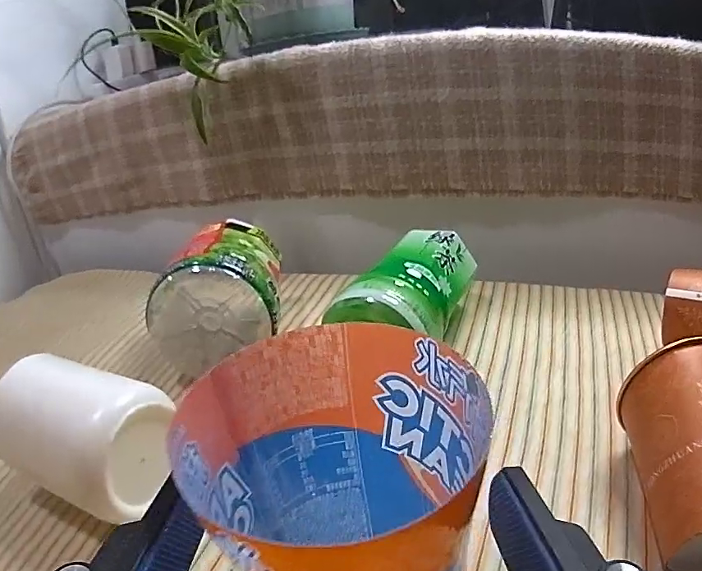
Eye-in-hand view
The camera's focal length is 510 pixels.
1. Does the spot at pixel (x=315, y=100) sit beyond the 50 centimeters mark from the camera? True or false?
false
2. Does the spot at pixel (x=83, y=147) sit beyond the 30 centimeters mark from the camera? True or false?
true
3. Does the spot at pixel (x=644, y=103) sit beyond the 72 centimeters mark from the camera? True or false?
false
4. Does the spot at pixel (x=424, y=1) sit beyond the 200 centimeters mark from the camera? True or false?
false
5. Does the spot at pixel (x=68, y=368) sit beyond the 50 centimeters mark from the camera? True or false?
false
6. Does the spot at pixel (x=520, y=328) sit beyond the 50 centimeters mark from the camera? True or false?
false
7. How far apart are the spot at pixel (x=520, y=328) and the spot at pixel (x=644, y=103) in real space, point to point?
Roughly 19 centimeters.
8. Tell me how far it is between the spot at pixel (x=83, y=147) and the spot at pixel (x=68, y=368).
~36 centimeters
